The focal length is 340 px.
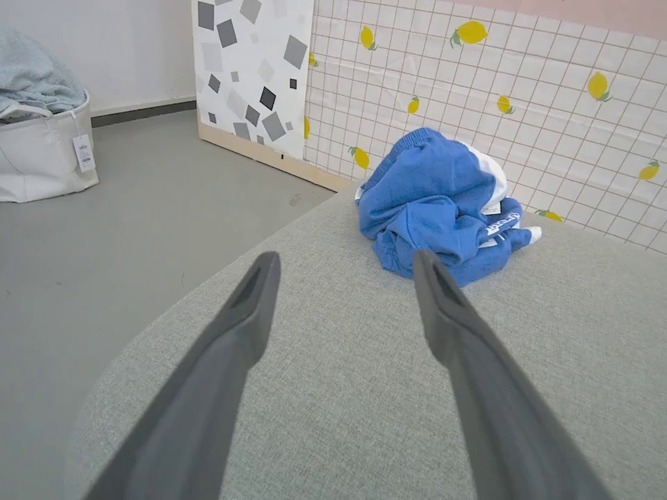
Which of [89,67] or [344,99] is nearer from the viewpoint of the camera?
[344,99]

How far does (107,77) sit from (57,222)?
0.626m

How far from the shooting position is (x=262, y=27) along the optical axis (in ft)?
3.488

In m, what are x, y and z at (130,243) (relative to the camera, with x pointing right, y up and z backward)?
(-0.558, 0.019, -0.917)

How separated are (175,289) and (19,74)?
2.464ft

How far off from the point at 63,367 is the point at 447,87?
107.0 cm

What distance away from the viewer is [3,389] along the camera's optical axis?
56.8 centimetres

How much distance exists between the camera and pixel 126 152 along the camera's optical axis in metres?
1.372

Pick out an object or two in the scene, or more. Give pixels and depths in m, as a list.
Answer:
- white bag (21,148): 0.923 m
- garment (441,204): 0.312 m

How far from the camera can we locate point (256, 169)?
4.413 ft

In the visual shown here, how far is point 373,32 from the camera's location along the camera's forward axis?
90.3 centimetres

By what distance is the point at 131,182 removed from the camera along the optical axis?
1.183 m

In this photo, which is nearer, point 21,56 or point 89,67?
point 21,56

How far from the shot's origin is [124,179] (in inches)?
47.07

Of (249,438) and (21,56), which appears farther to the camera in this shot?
(21,56)

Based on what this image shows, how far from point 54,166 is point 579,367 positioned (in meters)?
1.320

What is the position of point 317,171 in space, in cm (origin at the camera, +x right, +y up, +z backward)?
(-5.7, 29.2, -122.9)

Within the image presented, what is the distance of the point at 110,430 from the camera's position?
19.7cm
